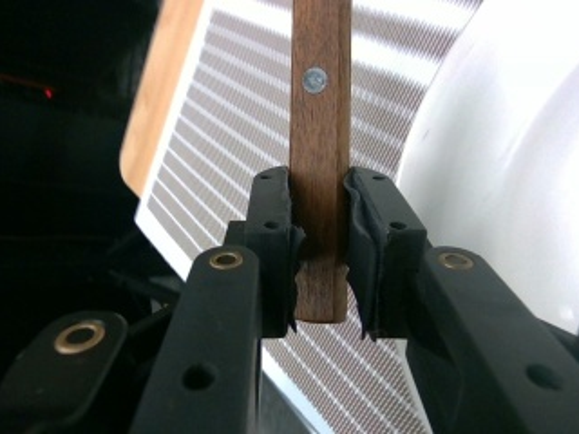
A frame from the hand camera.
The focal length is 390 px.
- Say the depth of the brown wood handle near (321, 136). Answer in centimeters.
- It's about 10.9 cm away.
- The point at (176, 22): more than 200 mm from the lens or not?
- yep
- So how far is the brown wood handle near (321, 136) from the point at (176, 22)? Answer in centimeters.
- approx 26.5 cm
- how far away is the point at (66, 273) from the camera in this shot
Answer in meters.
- 1.138 m, roughly.
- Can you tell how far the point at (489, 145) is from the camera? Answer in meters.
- Estimated at 0.114 m.
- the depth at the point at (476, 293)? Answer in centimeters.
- Its depth is about 6.7 cm.
